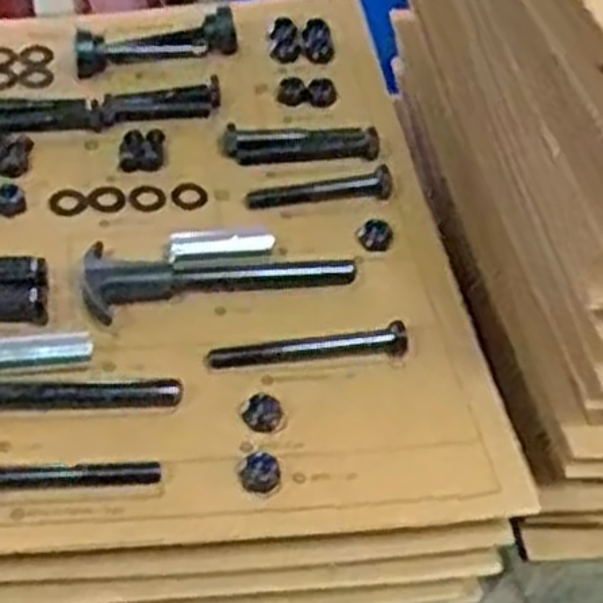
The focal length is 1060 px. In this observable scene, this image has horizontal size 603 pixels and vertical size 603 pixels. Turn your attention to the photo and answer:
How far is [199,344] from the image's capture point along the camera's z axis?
0.486 meters

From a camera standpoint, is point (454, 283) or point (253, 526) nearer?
point (253, 526)

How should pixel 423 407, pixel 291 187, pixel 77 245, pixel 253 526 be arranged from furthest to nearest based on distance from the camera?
1. pixel 291 187
2. pixel 77 245
3. pixel 423 407
4. pixel 253 526

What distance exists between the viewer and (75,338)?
0.462 meters

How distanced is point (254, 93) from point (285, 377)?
0.213 meters

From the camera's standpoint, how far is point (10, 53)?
63.4cm

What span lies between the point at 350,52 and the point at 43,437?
1.067 feet

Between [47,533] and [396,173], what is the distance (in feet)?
0.898

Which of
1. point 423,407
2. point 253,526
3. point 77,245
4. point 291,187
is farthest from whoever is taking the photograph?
point 291,187

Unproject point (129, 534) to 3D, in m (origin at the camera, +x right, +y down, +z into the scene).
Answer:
(-0.068, 0.092, 0.406)

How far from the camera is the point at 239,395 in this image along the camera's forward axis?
46.9cm

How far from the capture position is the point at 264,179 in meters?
0.569

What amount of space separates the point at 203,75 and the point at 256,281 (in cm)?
16.1

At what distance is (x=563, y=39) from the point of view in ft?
1.556

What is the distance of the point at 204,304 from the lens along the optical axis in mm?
503

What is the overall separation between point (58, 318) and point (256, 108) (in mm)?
193

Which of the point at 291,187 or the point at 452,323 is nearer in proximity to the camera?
the point at 452,323

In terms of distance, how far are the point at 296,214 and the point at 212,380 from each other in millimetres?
125

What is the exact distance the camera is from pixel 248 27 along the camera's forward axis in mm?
643

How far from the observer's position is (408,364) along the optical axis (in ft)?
1.600

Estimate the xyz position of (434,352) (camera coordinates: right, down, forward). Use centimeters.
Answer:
(6.2, 2.4, 49.7)

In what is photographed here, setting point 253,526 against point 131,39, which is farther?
point 131,39

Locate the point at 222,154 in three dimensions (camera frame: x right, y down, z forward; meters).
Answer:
(-0.043, -0.078, 0.575)
